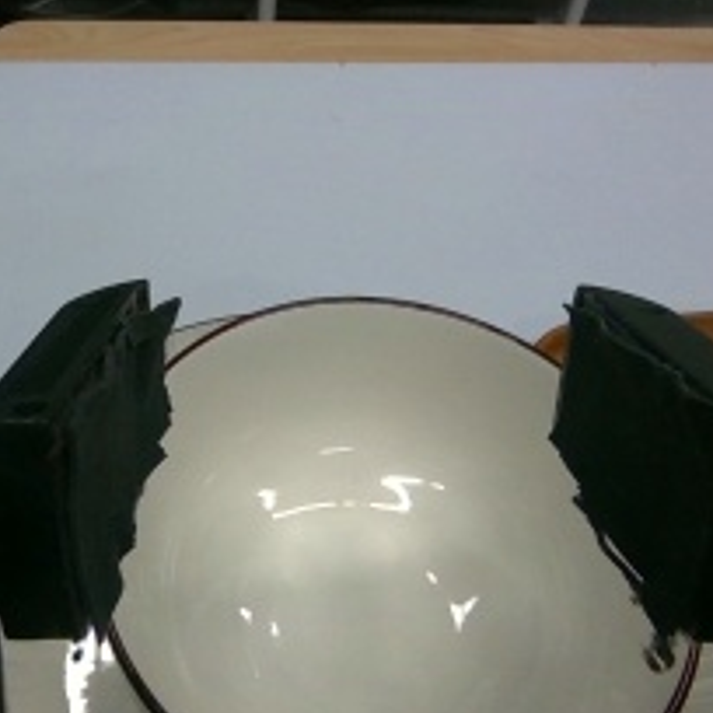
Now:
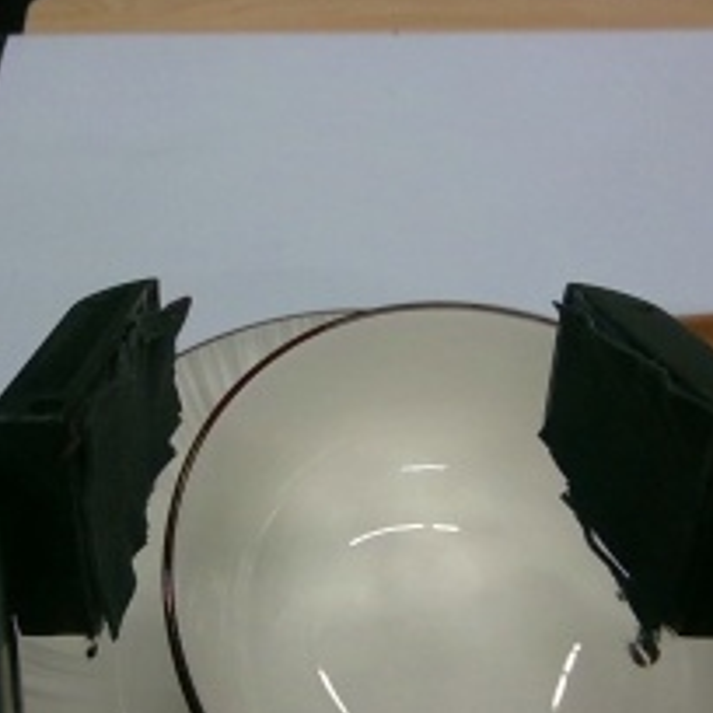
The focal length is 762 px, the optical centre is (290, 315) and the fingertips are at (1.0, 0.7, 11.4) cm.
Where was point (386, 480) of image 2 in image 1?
[334, 471]
